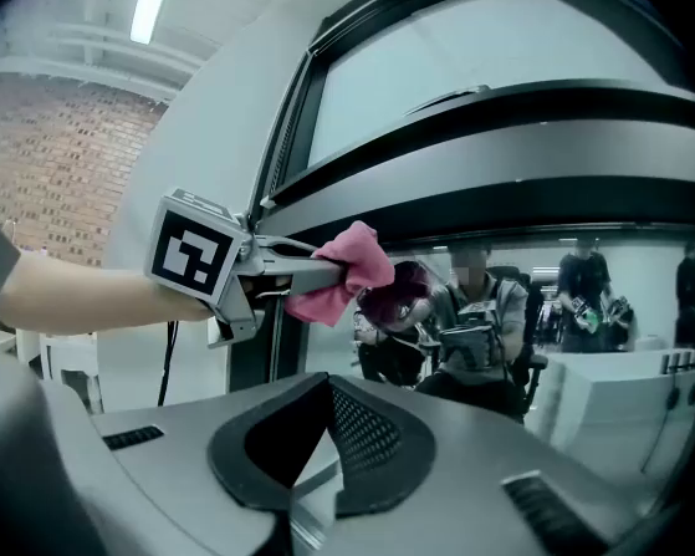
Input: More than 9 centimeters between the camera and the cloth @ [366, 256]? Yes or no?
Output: Yes.
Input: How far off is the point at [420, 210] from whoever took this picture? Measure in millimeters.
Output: About 169 millimeters.
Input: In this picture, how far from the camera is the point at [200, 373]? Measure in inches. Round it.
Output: 11 inches or so.
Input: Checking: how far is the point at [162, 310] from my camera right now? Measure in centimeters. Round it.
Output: The point at [162, 310] sits about 12 centimeters away.
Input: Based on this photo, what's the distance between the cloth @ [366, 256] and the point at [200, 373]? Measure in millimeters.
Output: The distance is about 376 millimeters.
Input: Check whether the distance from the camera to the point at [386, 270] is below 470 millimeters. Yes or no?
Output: Yes.
